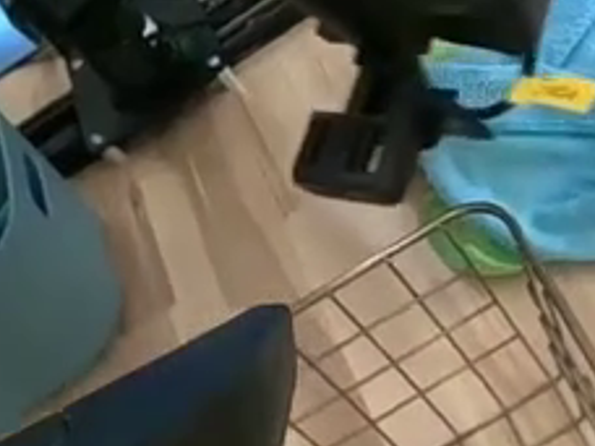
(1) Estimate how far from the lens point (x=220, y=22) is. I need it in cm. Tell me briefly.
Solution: Point (x=220, y=22) appears at a camera distance of 71.8 cm.
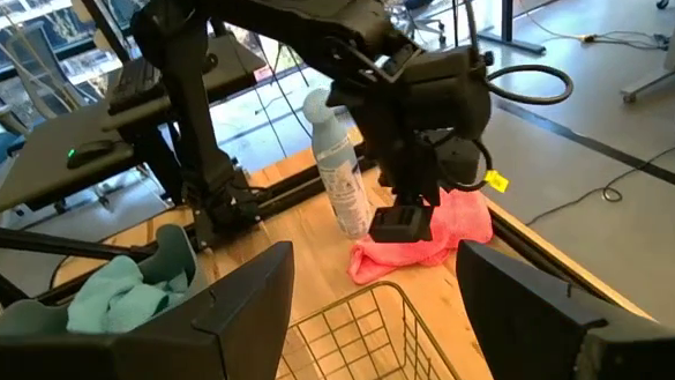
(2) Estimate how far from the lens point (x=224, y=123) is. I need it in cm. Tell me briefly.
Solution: Point (x=224, y=123) appears at a camera distance of 318.1 cm.
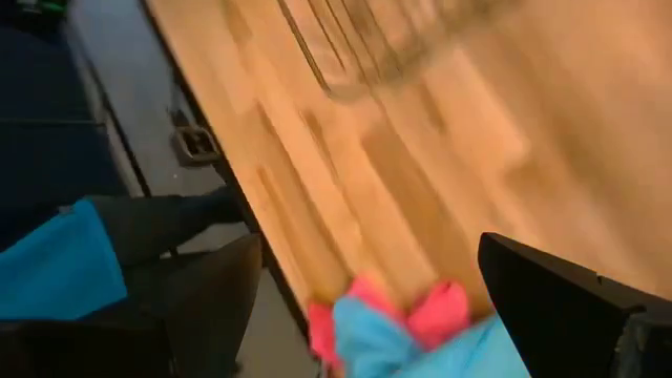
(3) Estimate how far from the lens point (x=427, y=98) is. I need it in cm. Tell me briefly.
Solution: Point (x=427, y=98) appears at a camera distance of 31.8 cm.
